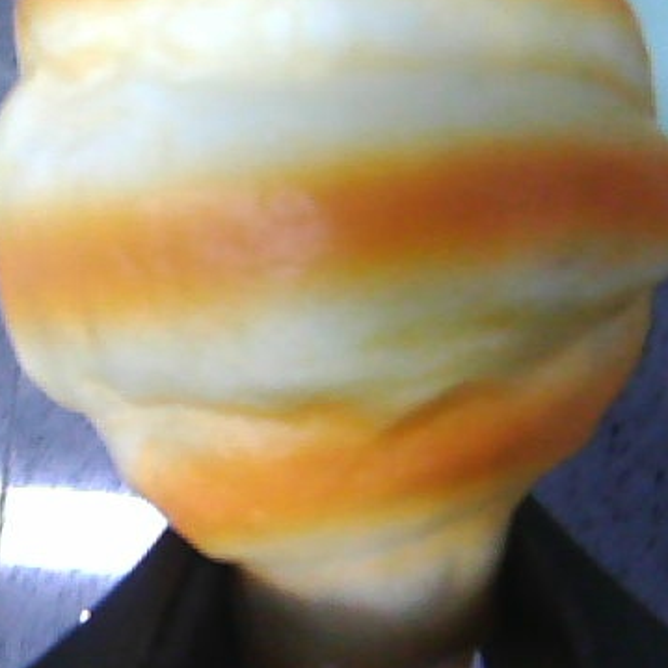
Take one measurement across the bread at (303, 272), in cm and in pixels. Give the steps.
Physical span ≈ 6.5 cm
Edge pixels: (96, 425), (637, 27)
Apparent span = √((637 - 96)² + (425 - 27)²) = 672 px
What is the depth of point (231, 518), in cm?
8.2
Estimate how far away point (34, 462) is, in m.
0.23
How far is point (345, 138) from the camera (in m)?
0.07
